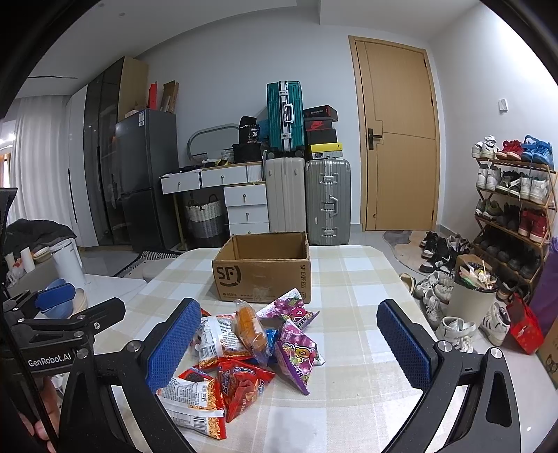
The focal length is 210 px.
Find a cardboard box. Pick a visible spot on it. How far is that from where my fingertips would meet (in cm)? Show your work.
Where the fingertips would meet: at (290, 301), depth: about 12.9 cm
Cardboard box: at (254, 268), depth: about 46.4 cm
Ahead = object depth - fingertip depth = 46.4 - 12.9 = 33.5 cm
Right of the fingertips: about -7.6 cm
Down from the fingertips: about 2.1 cm
Straight-line distance = sqrt(ahead^2 + right^2 + down^2) = sqrt(33.5^2 + (-7.6)^2 + 2.1^2) = 34.4 cm
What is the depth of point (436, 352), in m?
0.063
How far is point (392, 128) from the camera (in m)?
2.273
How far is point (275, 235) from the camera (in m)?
0.618
